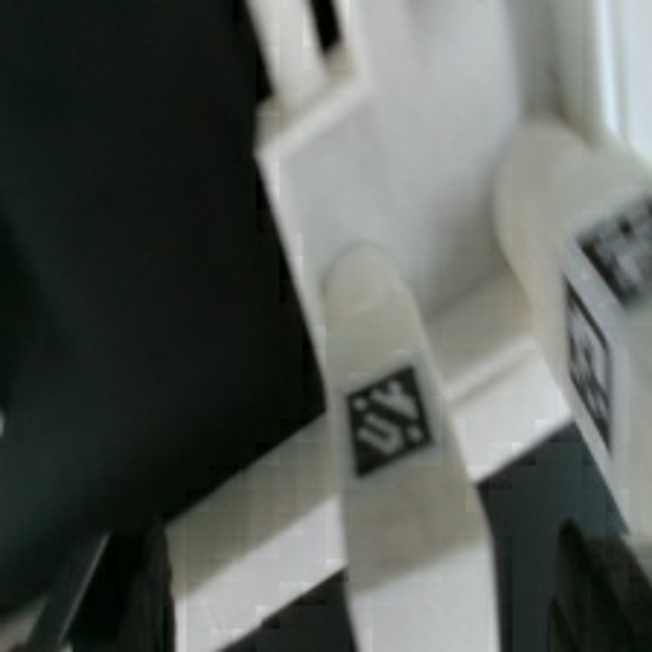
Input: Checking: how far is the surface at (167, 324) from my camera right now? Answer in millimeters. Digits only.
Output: 174
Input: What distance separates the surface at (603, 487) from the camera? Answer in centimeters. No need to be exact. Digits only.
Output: 22
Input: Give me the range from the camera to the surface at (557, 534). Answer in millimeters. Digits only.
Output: 224
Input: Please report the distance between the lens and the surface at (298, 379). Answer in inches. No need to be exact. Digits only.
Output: 7
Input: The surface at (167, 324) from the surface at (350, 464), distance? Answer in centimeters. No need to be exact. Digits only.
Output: 9
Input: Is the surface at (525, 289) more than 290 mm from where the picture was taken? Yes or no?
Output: no
